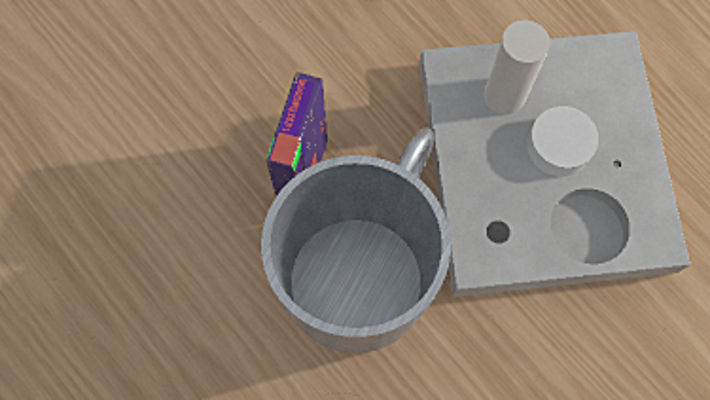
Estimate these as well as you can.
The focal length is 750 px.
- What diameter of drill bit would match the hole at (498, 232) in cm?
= 1.5
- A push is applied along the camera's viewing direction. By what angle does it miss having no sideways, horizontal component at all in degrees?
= 21
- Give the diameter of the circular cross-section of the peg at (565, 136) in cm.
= 4.1
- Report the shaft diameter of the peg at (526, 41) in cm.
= 2.7
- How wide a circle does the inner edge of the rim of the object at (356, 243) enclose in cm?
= 8.9
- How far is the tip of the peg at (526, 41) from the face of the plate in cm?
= 6.2
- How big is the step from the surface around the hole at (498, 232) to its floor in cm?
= 1.5
